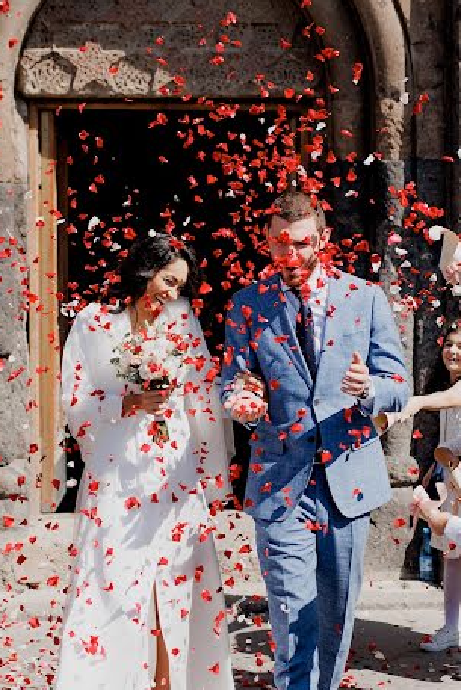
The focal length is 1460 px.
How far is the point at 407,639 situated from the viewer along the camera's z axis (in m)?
7.45

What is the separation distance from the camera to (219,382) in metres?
5.44

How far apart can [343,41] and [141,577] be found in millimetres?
4659

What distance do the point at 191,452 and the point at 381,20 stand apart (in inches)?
164

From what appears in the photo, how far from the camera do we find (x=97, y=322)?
526 centimetres

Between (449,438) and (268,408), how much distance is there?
2.39m

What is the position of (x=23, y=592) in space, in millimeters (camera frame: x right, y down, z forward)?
(-1196, 1432, 8399)

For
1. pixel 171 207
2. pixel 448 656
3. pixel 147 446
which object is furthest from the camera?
pixel 171 207

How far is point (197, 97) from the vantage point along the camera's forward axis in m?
8.94

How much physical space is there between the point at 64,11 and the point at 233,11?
1.02 metres

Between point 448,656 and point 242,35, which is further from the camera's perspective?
point 242,35

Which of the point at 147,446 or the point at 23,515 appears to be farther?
the point at 23,515

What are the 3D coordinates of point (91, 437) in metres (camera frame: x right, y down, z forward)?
(-0.49, 0.33, 5.17)

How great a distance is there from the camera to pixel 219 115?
8.31m

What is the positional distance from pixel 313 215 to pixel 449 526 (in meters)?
1.17

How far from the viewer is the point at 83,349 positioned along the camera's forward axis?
5.23m

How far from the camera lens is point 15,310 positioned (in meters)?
8.61

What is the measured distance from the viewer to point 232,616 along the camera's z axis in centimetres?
780

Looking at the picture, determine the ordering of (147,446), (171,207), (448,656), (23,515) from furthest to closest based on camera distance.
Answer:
(171,207) → (23,515) → (448,656) → (147,446)

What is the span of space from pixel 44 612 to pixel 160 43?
11.1ft

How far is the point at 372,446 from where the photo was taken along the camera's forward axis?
5.15m

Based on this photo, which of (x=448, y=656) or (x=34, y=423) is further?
(x=34, y=423)

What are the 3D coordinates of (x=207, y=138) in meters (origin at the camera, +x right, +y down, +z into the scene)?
(-0.15, -1.40, 9.91)
